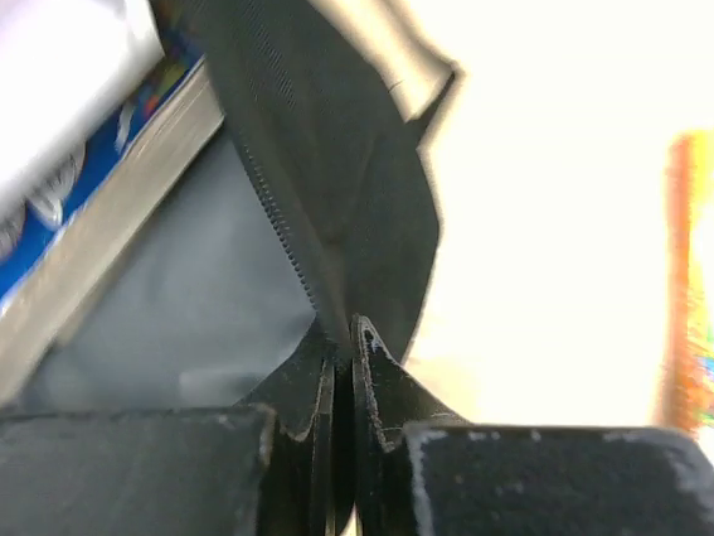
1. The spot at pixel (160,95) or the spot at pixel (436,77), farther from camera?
the spot at pixel (436,77)
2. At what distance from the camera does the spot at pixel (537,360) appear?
25.2 centimeters
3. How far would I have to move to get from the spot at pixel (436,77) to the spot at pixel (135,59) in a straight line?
16.2 centimeters
